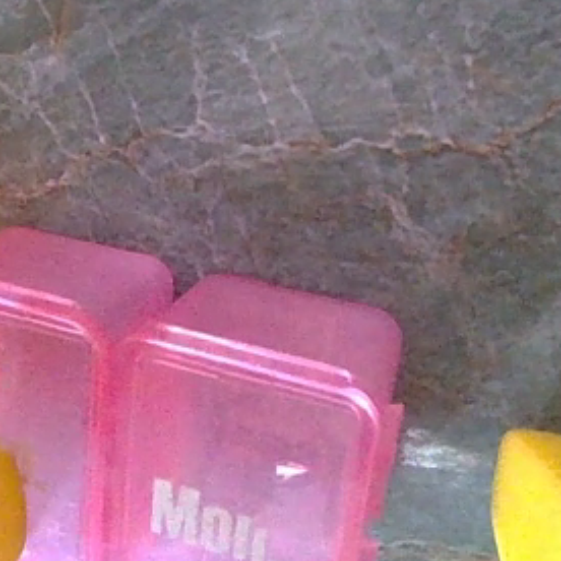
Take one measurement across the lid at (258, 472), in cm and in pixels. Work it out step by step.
Actual span ≈ 2.9 cm
Edge pixels: (111, 464), (385, 479)
Apparent span = √((385 - 111)² + (479 - 464)²) = 274 px
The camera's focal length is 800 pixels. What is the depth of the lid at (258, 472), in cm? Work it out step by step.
Distance from the camera = focal length · actual span / apparent span = 800 · 2.9 / 274 = 8.5 cm
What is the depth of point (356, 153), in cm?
9.2
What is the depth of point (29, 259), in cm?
9.4
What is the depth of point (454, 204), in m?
0.09
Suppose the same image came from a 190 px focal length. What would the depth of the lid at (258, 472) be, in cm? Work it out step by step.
Distance from the camera = focal length · actual span / apparent span = 190 · 2.9 / 274 = 2.0 cm
